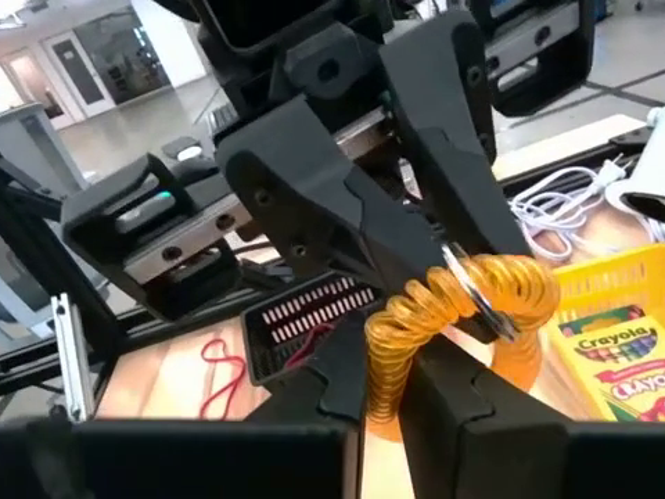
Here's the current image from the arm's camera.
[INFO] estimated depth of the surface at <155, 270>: 5.8 inches
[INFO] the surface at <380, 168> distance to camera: 6.3 inches
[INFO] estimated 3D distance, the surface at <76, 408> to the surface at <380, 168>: 19.0 inches
